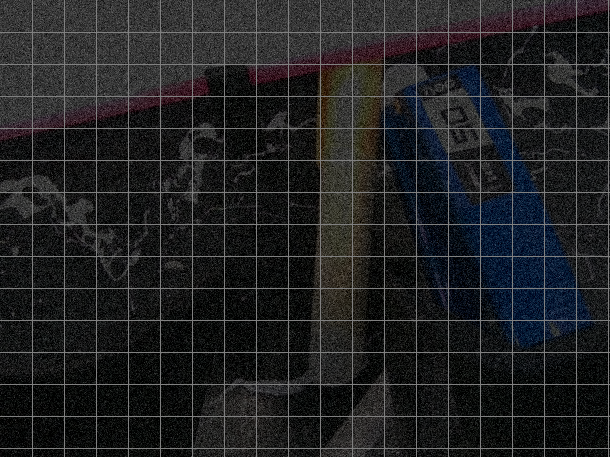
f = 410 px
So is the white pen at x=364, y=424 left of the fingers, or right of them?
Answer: The answer is right.
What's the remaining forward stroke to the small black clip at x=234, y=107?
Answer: 1.2 inches forward.
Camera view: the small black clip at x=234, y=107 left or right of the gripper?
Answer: Pretty sure it's left.
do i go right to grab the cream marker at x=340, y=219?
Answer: Yep.
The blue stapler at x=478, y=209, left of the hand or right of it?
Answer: right
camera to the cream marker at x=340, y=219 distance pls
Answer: It's roughly 5.6 inches from the lens.
